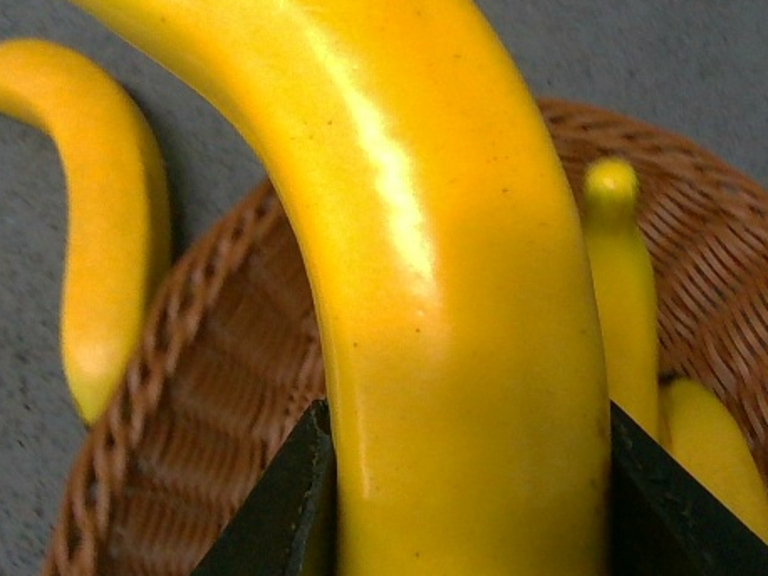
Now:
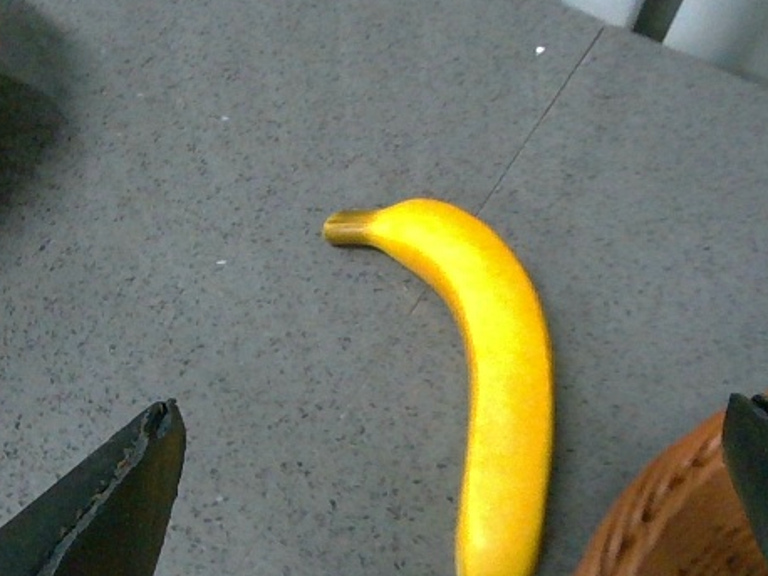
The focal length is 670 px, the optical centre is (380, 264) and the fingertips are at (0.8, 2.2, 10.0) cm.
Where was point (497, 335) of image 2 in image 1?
[86, 150]
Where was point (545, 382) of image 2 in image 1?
[138, 183]
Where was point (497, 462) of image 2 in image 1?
[93, 273]
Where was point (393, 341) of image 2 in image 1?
[10, 195]
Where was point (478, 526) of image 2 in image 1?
[75, 336]
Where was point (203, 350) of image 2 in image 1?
out of view
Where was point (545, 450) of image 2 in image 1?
[142, 250]
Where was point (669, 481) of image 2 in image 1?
[231, 236]
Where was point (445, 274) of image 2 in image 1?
[38, 110]
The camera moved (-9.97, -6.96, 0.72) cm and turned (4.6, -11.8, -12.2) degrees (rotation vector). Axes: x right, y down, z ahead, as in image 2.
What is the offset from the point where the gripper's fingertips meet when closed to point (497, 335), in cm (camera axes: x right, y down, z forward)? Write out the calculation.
In image 1: (86, 150)
Lens distortion: small
With the camera's turn undone = (86, 150) rotated by (-4.6, 11.8, 12.2) degrees = (263, 169)
Disparity in x = 263 - 497 = -234 px
Pixels from centre = 263 - 380 = -117 px
Depth = (focal length * move right - pixels from centre * move ahead) / disparity = (670 * (-9.97) - (-117) * 0.72) / (-234) = (-6679.9 - (-84.24)) / (-234) = -6595.66 / (-234) = 28.2 cm
Right of the camera = (x - centre x) * depth / focal length = (497 - 380) * 28.2 / 670 = 4.9 cm
Down from the camera = (y - centre y) * depth / focal length = (335 - 264) * 28.2 / 670 = 3.0 cm
From the fingertips = (right, down, depth) - fingertips = (4.9, 3.0, 28.2) - (0.8, 2.2, 10.0) = (4.1, 0.8, 18.2) cm
Between the fingers? no
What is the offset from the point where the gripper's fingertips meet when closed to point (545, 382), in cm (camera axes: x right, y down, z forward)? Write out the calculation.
In image 1: (138, 183)
Lens distortion: small
With the camera's turn undone = (138, 183) rotated by (-4.6, 11.8, 12.2) degrees = (301, 207)
Disparity in x = 301 - 545 = -244 px
Pixels from centre = 301 - 380 = -79 px
Depth = (focal length * move right - pixels from centre * move ahead) / disparity = (670 * (-9.97) - (-79) * 0.72) / (-244) = (-6679.9 - (-56.88)) / (-244) = -6623.02 / (-244) = 27.1 cm
Right of the camera = (x - centre x) * depth / focal length = (545 - 380) * 27.1 / 670 = 6.7 cm
Down from the camera = (y - centre y) * depth / focal length = (382 - 264) * 27.1 / 670 = 4.8 cm
From the fingertips = (right, down, depth) - fingertips = (6.7, 4.8, 27.1) - (0.8, 2.2, 10.0) = (5.9, 2.6, 17.1) cm
Between the fingers? no
